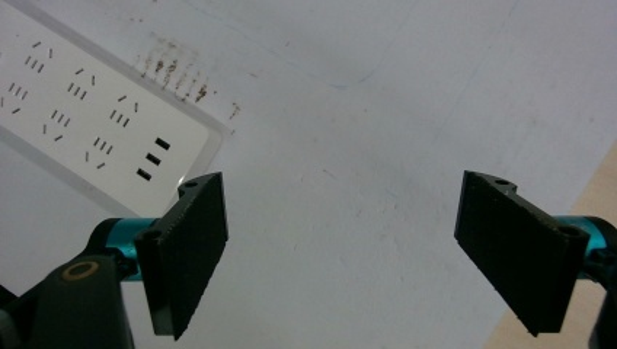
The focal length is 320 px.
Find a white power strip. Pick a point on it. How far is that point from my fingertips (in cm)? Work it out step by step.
Where the fingertips would meet: at (333, 192), depth ≈ 11.2 cm
White power strip: at (130, 138), depth ≈ 24.5 cm
Forward = object depth − fingertip depth = 24.5 − 11.2 = 13.3 cm
Right of the fingertips ≈ -14.7 cm
Down from the fingertips ≈ -3.4 cm
Distance = √(forward² + right² + down²) = √(13.3² + (-14.7)² + (-3.4)²) = 20.1 cm
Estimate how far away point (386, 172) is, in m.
0.261
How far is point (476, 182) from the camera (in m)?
0.095
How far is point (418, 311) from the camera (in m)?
0.257
